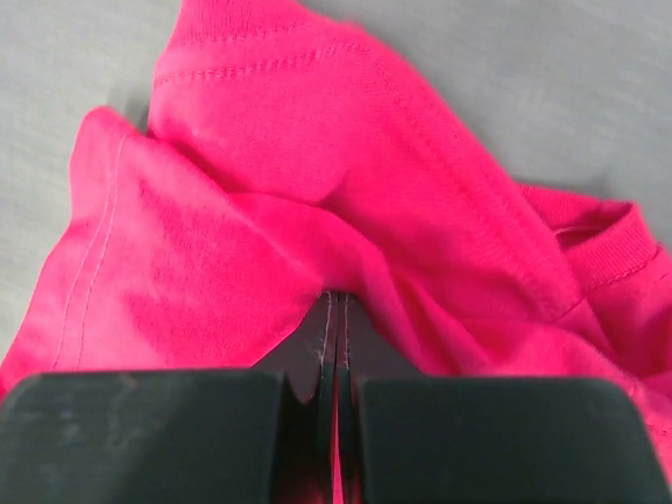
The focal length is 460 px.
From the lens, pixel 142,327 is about 14 centimetres away.
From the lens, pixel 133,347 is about 14 centimetres away.
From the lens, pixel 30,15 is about 15 centimetres away.
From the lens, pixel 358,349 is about 9 centimetres away.
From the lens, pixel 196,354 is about 14 centimetres away.
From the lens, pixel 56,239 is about 16 centimetres away.
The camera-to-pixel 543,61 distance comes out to 14 centimetres.
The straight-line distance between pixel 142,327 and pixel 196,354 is 2 centimetres.
